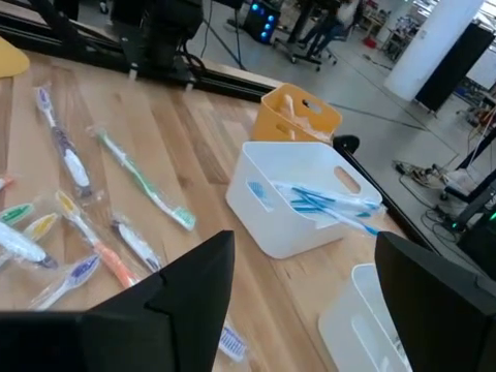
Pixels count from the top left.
Operator: Along the direction of approach, how far does the blue-bristled toothbrush near (68, 153) lie ahead of the tips (millimetres)? No need to be exact. Just the number.
Robot: 266
Operator: Lateral shift needed to align the end effector with the blue-bristled toothbrush near (68, 153) (millimetres)? No need to be exact. Just the number. Count right as positive.
Robot: -241
